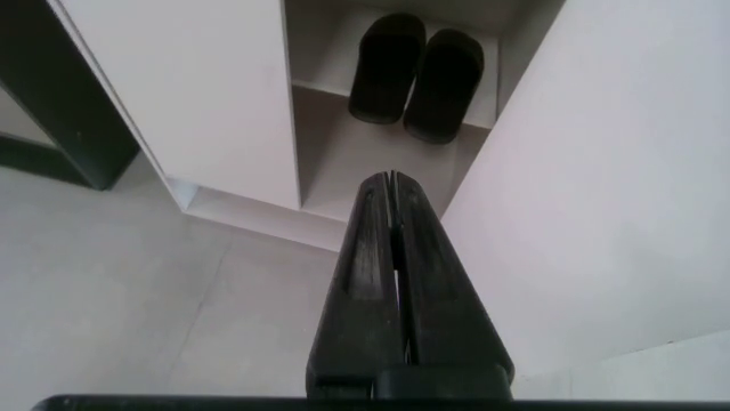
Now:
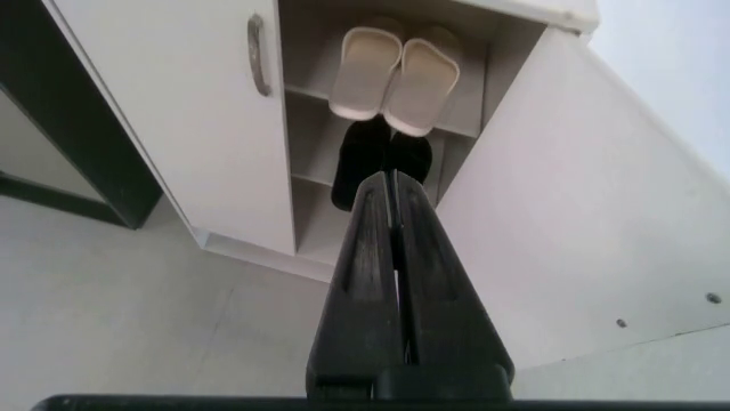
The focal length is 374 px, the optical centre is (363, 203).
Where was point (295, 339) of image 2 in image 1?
[298, 321]
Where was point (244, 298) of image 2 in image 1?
[235, 271]
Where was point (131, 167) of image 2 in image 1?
[94, 105]
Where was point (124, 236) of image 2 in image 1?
[91, 199]
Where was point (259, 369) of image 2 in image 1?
[251, 358]
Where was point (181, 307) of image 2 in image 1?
[156, 282]
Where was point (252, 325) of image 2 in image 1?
[244, 304]
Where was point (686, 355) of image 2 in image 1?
out of view
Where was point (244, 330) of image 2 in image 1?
[234, 310]
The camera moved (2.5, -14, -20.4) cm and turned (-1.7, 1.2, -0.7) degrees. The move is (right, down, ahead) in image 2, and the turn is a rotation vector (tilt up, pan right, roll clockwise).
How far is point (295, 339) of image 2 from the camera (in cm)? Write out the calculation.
Same point in image 1: (298, 321)
Lens distortion: small
With the camera's turn undone = (298, 321) rotated by (1.7, -1.2, 0.7) degrees = (289, 308)
Shift in y = 308 - 339 = -31 px
Pixels from centre = 308 - 203 = 105 px
Depth = (focal length * move down - pixels from centre * move ahead) / shift = (374 * (-14) - 105 * (-20.4)) / (-31) = (-5236 - (-2142)) / (-31) = -3094 / (-31) = 99.8 cm
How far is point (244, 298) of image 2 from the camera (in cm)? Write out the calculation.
Same point in image 1: (235, 271)
Lens distortion: small
With the camera's turn undone = (235, 271) rotated by (1.7, -1.2, 0.7) degrees = (226, 258)
Shift in y = 258 - 298 = -40 px
Pixels from centre = 258 - 203 = 55 px
Depth = (focal length * move down - pixels from centre * move ahead) / shift = (374 * (-14) - 55 * (-20.4)) / (-40) = (-5236 - (-1122)) / (-40) = -4114 / (-40) = 102.8 cm
